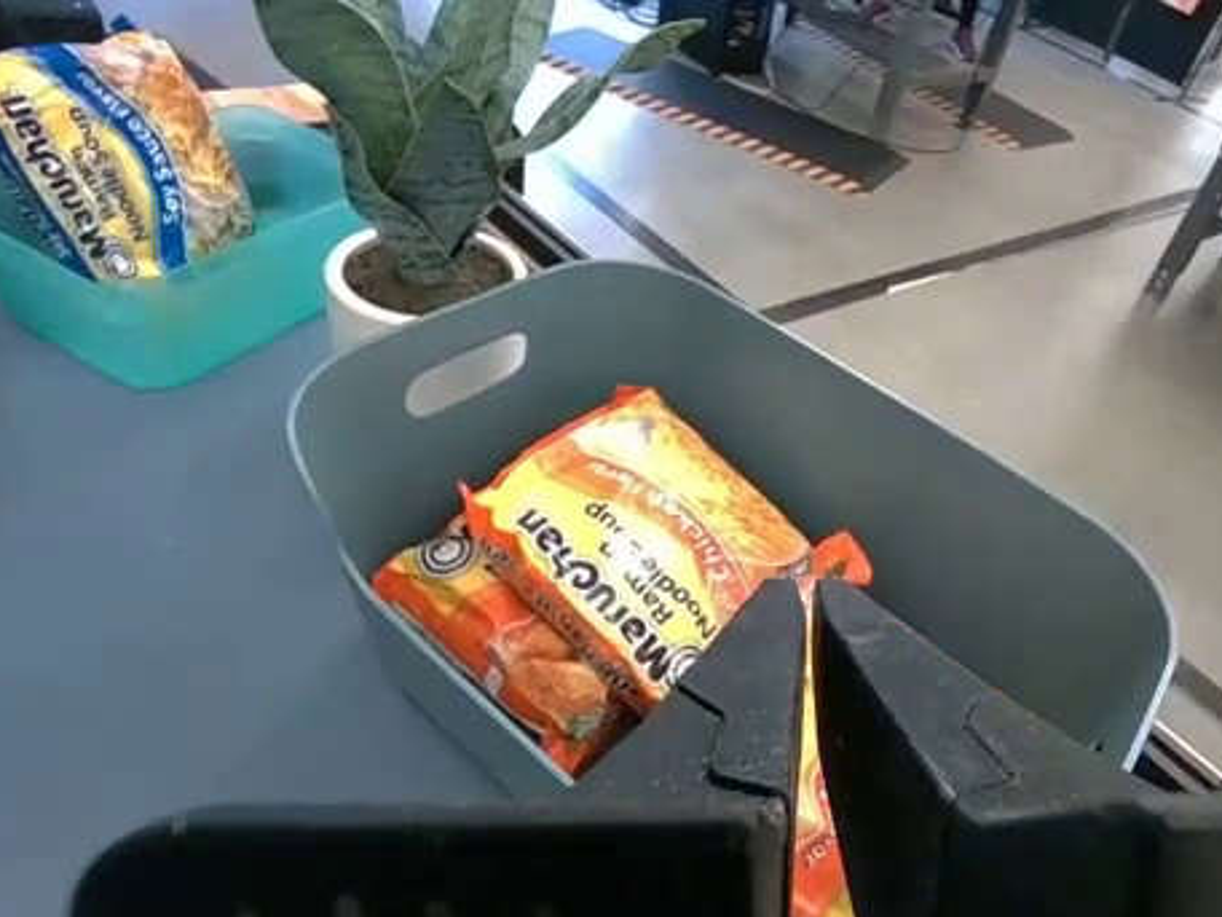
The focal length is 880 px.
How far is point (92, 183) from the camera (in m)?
0.429
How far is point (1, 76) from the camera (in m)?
0.393
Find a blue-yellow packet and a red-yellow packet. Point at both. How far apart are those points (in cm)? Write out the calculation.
Blue-yellow packet: at (92, 130), depth: about 42.3 cm
Red-yellow packet: at (633, 537), depth: about 33.0 cm
Difference in the image plane: about 33.7 cm
Depth difference = 42.3 - 33.0 = 9.3 cm
Total distance = sqrt(difference in the image plane^2 + depth difference^2) = sqrt(33.7^2 + 9.3^2) = 35.0 cm
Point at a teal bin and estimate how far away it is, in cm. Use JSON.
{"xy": [159, 331], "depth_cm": 40.7}
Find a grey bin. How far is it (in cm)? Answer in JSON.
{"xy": [1008, 577], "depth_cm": 33.6}
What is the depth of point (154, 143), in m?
0.450
